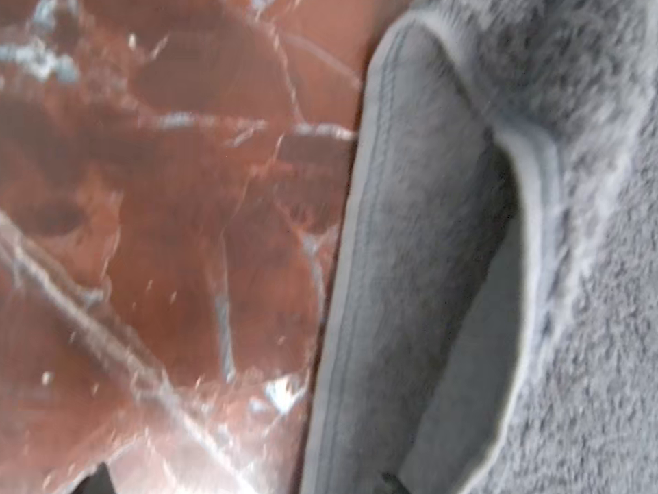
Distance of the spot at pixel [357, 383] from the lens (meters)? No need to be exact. approx. 0.15 m
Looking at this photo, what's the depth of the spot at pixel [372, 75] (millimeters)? approx. 146 mm
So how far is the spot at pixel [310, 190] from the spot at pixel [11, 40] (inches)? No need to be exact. approx. 3 in
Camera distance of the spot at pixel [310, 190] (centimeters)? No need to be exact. approx. 14 cm
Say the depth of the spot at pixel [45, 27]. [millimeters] approx. 104 mm
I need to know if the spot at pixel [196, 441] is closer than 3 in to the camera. no
